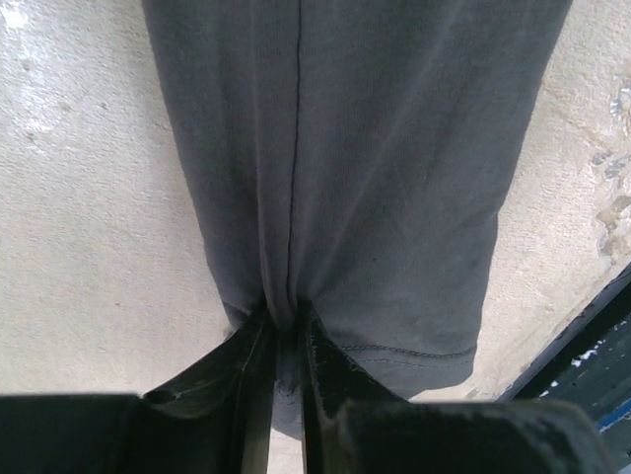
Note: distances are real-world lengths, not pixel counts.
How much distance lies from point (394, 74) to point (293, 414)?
0.126 meters

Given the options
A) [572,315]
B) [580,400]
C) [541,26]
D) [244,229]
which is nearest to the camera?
[541,26]

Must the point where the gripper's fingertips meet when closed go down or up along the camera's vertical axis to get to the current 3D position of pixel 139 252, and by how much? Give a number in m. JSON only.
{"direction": "up", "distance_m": 0.020}

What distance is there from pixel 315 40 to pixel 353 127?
2.4cm

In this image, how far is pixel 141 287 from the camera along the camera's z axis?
5.46 inches

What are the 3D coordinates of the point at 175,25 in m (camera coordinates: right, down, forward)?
(-0.030, -0.045, 0.089)

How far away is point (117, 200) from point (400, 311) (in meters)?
0.100

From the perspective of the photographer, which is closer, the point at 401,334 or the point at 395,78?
the point at 395,78

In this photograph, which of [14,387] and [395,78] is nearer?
[395,78]

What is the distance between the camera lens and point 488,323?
7.06 inches

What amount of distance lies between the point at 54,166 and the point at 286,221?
0.202ft

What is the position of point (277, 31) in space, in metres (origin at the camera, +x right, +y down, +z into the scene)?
(-0.008, -0.045, 0.093)

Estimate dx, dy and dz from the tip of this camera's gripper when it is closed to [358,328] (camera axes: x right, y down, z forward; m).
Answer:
(0.025, 0.008, 0.007)

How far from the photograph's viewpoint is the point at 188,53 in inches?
3.63

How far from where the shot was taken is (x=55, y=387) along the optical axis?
0.548 ft

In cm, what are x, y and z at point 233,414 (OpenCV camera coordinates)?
(-1.4, 2.9, 6.9)

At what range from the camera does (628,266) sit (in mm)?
168

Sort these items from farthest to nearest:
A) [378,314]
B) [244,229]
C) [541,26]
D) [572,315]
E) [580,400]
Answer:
[580,400]
[572,315]
[378,314]
[244,229]
[541,26]

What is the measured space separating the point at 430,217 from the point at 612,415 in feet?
0.689

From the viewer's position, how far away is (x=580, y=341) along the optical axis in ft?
0.652

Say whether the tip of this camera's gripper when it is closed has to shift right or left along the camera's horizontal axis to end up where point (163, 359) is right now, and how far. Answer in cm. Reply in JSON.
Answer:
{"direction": "left", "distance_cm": 5.0}

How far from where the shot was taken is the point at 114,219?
0.393 feet

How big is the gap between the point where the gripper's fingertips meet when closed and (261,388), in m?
0.042

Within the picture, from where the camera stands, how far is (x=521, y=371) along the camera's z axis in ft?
0.691

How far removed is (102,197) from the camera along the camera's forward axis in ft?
0.376
